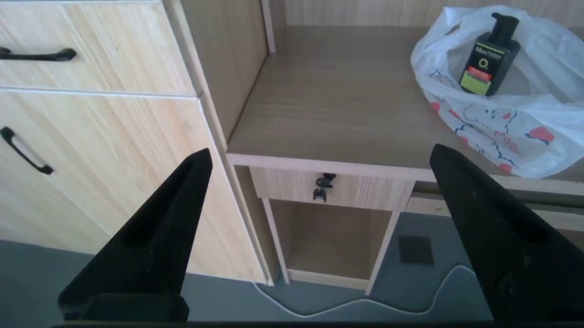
Prompt: Who is nearer to the camera, pixel (443, 37) or pixel (398, 258)? Tell me briefly.
Response: Measured from the camera, the closer of pixel (443, 37) and pixel (398, 258) is pixel (443, 37).

Prompt: Which is nearer in depth, pixel (248, 50) or pixel (333, 25)? Tell me briefly.
Response: Looking at pixel (248, 50) and pixel (333, 25), what sits nearer the lens is pixel (248, 50).

Prompt: between pixel (199, 261) and pixel (330, 70) which is further from camera
Tell me briefly.
Response: Between pixel (199, 261) and pixel (330, 70), the object deeper in the scene is pixel (199, 261).

Prompt: Give the depth of pixel (312, 201) relative to the camera. (Unit: centimetres) Tell me briefly.
Response: Measured from the camera, pixel (312, 201) is 54.6 cm away.

